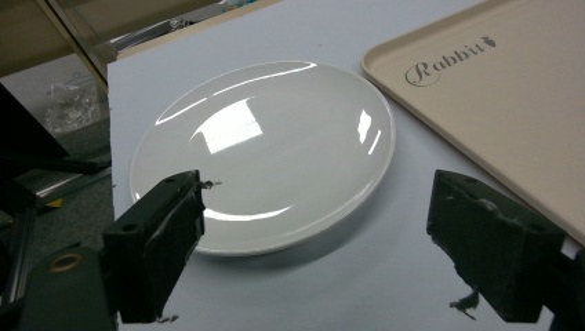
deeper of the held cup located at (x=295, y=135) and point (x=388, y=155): not in the image
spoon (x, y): not found
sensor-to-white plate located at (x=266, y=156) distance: 22.2 centimeters
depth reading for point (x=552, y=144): 19.1 centimeters
